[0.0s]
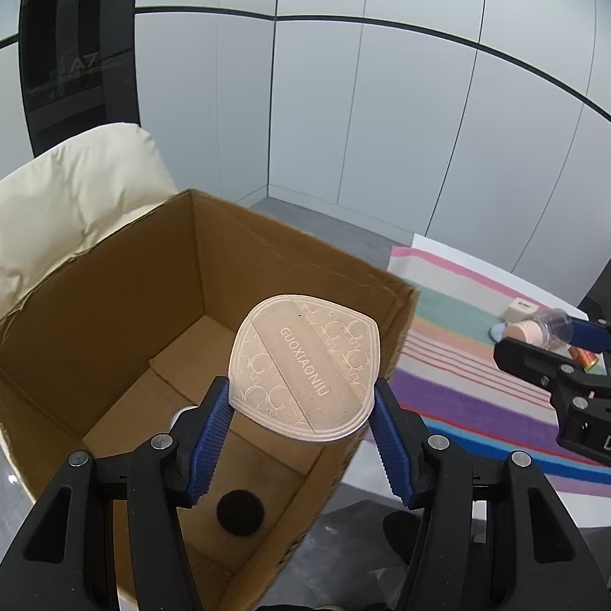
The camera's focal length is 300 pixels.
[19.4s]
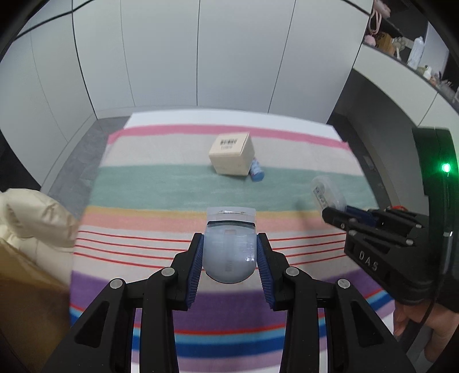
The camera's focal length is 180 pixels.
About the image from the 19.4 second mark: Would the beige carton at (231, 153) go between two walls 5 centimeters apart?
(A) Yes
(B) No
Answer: B
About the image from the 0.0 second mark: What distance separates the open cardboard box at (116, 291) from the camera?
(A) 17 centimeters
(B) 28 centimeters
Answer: B
